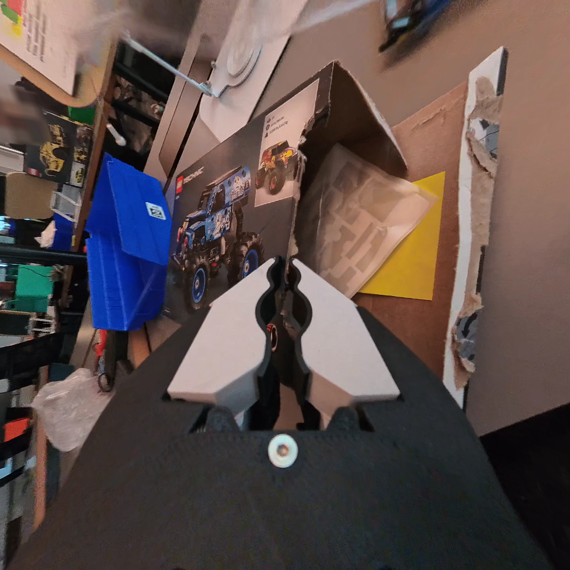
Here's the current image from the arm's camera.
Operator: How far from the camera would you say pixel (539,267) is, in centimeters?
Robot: Approx. 14.2 centimeters.
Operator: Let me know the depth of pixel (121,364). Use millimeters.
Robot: Approx. 491 millimeters.
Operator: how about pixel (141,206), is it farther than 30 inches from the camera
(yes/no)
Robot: No.
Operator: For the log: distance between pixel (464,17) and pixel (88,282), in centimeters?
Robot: Approx. 270.4 centimeters.
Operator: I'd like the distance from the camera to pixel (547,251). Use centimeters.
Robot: Approx. 14.0 centimeters.
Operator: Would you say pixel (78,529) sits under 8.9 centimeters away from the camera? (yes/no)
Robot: Yes.
